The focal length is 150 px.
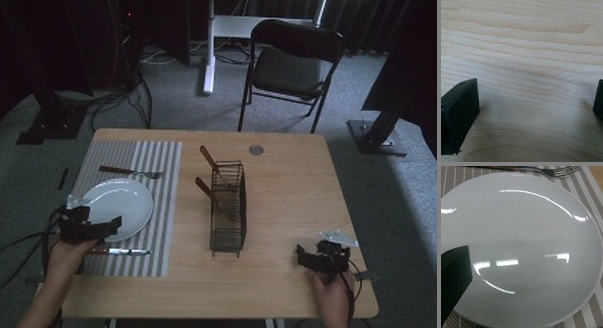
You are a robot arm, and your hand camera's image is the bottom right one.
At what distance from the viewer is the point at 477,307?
0.130 m

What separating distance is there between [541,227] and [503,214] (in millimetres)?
52

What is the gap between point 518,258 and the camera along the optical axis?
0.167m

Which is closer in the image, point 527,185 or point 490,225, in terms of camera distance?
point 490,225

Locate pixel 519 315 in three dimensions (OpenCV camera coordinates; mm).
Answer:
(-3, 63, 133)

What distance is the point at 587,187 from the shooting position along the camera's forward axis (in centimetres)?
24.7

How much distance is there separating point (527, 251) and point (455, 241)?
0.266 ft

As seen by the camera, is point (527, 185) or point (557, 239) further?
point (527, 185)

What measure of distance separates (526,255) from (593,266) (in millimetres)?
78

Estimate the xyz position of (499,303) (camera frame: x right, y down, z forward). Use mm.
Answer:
(-21, 54, 140)

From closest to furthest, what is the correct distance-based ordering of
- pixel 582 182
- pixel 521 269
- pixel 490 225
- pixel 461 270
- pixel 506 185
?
pixel 461 270 < pixel 521 269 < pixel 490 225 < pixel 506 185 < pixel 582 182

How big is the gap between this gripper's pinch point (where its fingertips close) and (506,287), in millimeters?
61

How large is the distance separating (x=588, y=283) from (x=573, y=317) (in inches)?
1.54

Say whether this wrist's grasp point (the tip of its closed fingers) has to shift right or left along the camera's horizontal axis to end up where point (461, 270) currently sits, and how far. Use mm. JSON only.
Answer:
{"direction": "left", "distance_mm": 48}

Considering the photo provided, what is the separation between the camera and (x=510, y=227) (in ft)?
0.604

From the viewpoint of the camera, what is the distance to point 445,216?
6.69 inches

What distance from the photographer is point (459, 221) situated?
0.574 ft

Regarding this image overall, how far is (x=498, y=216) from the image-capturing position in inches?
7.46

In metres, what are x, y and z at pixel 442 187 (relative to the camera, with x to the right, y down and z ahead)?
(-0.111, -0.082, 0.207)

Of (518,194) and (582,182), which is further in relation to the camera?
(582,182)

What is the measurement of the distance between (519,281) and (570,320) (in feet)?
0.214

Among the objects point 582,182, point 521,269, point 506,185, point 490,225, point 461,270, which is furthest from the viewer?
point 582,182

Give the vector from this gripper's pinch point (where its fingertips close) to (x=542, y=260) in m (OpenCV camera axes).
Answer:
(0.008, 0.009, 0.058)

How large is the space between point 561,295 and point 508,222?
10.8 cm

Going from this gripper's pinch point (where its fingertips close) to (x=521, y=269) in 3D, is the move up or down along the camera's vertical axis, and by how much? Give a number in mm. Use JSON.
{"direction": "down", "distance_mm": 18}

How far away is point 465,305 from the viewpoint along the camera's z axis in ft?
0.418

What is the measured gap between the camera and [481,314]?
0.412 ft
